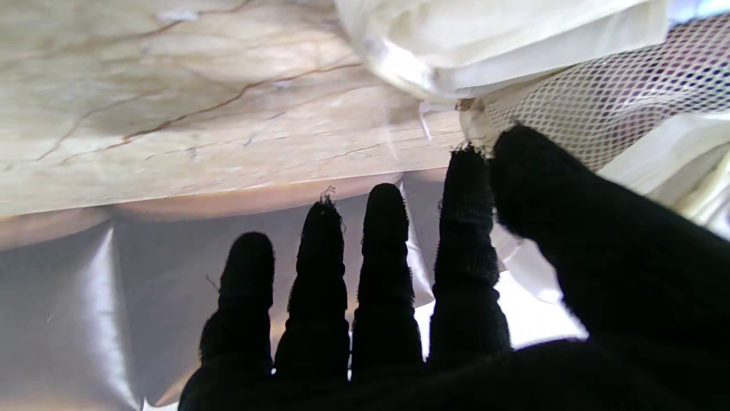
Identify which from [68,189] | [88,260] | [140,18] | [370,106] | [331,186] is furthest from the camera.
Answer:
[331,186]

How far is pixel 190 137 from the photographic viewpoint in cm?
19.2

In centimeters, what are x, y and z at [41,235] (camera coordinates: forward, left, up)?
(32.0, 33.8, -3.3)

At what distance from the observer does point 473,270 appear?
109 millimetres

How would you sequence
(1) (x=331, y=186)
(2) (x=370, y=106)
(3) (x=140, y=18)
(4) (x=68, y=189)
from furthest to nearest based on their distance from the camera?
(1) (x=331, y=186), (4) (x=68, y=189), (2) (x=370, y=106), (3) (x=140, y=18)

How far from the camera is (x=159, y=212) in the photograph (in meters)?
0.367

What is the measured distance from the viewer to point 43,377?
0.950 feet

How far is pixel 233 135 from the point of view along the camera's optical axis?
20.0 cm

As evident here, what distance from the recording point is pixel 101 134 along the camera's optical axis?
16.4 cm

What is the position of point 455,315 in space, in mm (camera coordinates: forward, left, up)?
(101, -29, -36)

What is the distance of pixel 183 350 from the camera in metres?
0.341

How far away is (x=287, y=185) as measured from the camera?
418 mm

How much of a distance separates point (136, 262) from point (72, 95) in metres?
0.286

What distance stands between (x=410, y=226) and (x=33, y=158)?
1.448 ft

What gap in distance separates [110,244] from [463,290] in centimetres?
39.6

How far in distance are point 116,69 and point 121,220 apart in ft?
1.019

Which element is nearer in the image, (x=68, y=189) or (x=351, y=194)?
(x=68, y=189)

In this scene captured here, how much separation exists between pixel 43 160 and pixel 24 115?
72 millimetres

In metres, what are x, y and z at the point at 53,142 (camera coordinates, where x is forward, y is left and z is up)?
(0.164, 0.167, 0.033)

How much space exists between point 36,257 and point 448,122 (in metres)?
0.430

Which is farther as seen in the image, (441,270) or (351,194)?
(351,194)

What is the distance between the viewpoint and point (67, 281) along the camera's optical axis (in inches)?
12.54

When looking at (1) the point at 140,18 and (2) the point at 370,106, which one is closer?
(1) the point at 140,18
